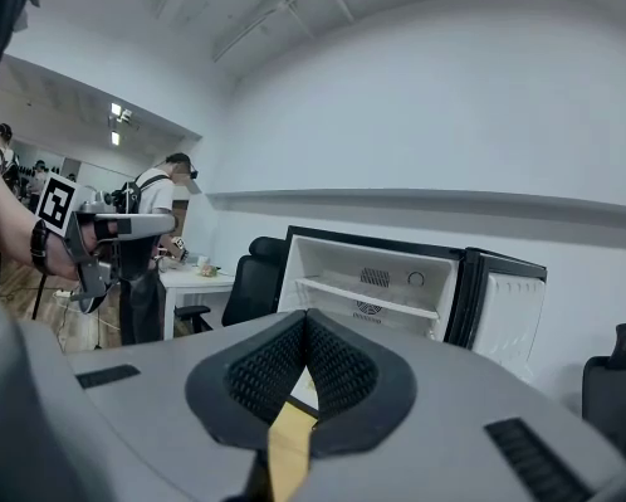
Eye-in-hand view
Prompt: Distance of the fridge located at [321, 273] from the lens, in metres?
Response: The z-distance from the camera to the fridge located at [321, 273] is 0.642 metres.

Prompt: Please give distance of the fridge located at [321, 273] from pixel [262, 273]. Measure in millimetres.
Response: Measured point to point, the fridge located at [321, 273] and pixel [262, 273] are 776 millimetres apart.

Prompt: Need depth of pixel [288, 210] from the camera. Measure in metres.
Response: The depth of pixel [288, 210] is 1.314 metres.

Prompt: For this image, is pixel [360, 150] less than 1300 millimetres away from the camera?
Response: Yes.

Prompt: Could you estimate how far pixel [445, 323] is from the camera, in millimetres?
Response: Seen from the camera, pixel [445, 323] lies at a depth of 303 millimetres.

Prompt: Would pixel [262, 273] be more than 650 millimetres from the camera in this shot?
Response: Yes.

